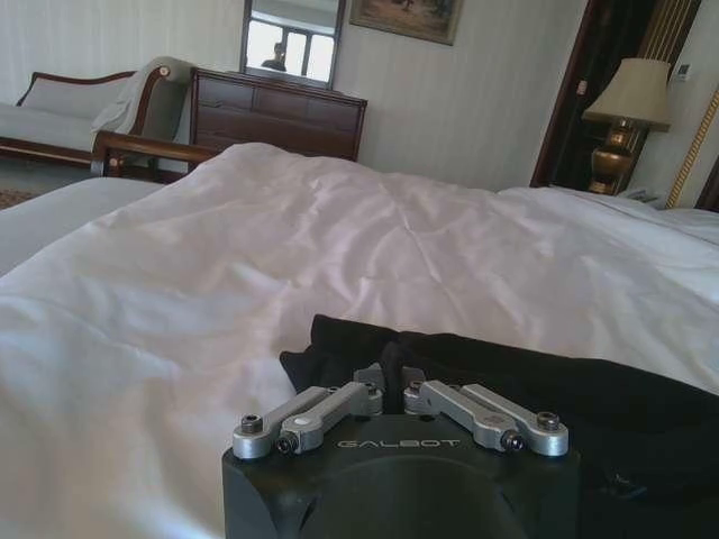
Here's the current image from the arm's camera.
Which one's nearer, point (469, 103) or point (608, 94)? Closer: point (608, 94)
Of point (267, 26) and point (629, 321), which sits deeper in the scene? Point (267, 26) is farther.
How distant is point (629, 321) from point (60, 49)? About 391 cm apart.
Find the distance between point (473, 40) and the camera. Close to 337 cm.
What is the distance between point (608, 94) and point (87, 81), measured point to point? That's roughly 341 cm.
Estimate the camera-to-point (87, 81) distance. 315 cm.
